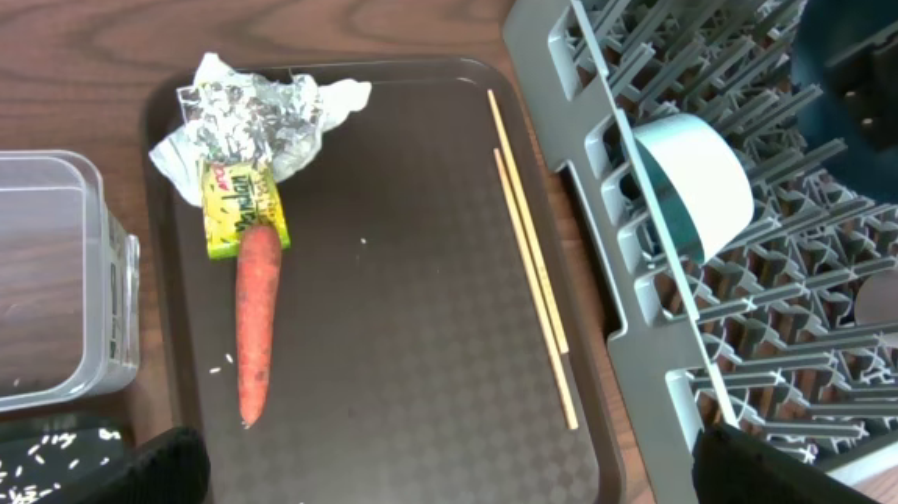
Getting the fingertips onto the brown tray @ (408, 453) requires moving 31 mm left, 201 mm down and 196 mm forward.
The Euclidean distance from the gripper fingertips to the yellow packet is 323 mm.
Depth-wise, along the approach, the carrot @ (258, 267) lies in front of the fingers by 239 mm.
To line up with the carrot, the gripper must shift left.
